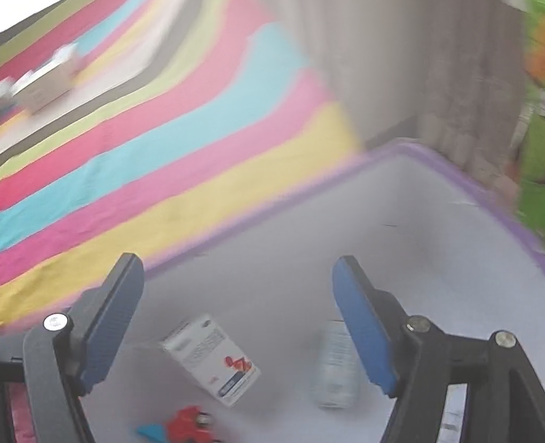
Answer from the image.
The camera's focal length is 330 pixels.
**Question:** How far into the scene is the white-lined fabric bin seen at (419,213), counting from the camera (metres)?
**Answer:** About 0.228 metres.

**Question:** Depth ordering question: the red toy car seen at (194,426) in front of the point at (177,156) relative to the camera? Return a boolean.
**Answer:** true

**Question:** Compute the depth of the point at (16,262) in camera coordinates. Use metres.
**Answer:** 0.199 metres.

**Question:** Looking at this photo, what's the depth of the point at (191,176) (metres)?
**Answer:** Roughly 0.227 metres from the viewpoint.

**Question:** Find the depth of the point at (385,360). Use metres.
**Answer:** About 0.071 metres from the camera.

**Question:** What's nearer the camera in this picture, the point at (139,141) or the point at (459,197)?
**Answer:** It looks like the point at (459,197) is nearer.

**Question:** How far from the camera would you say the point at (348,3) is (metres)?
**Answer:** It's about 0.517 metres away.

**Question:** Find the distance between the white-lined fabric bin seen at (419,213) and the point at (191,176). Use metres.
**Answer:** About 0.171 metres.

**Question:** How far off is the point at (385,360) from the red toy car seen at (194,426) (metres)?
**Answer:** Around 0.170 metres.

